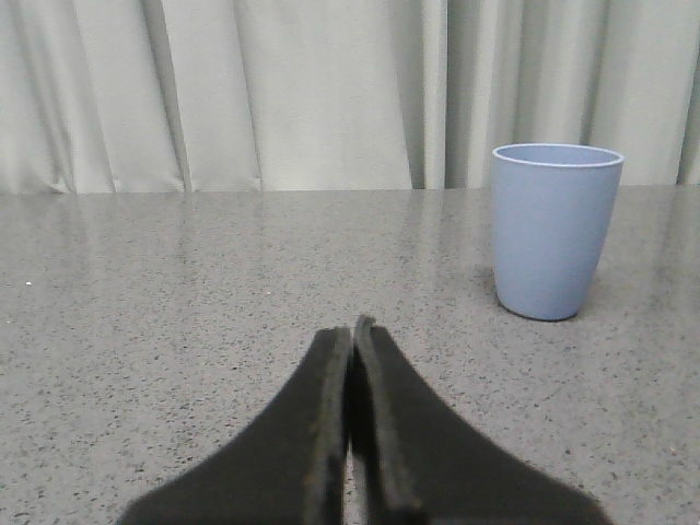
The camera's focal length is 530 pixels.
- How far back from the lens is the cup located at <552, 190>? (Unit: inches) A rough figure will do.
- Somewhere near 12 inches.
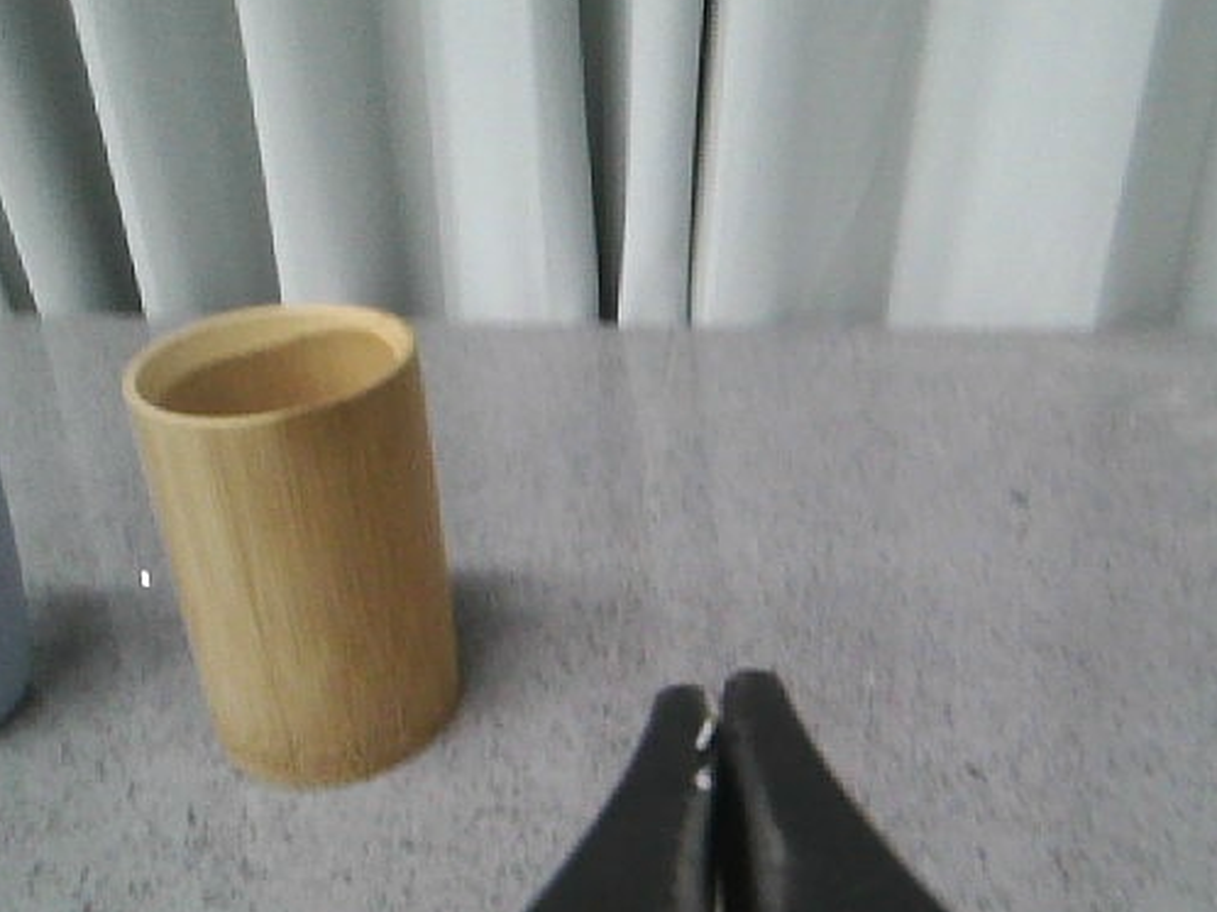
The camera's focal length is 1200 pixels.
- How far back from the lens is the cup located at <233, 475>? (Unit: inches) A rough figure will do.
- Somewhere near 13 inches.
